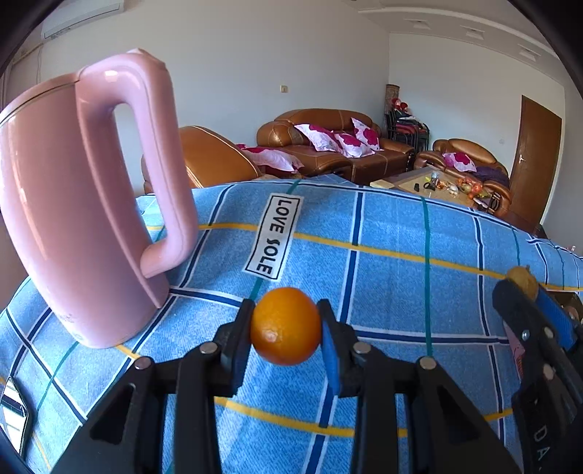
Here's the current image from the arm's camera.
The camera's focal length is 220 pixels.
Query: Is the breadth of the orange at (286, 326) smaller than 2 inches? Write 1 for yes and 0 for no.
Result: 1
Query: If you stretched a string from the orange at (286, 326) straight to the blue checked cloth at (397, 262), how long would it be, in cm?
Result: Looks like 14.9 centimetres.
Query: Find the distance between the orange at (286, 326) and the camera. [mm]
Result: The camera is 98 millimetres from the orange at (286, 326).
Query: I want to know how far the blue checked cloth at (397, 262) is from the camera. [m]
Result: I'd say 0.197 metres.
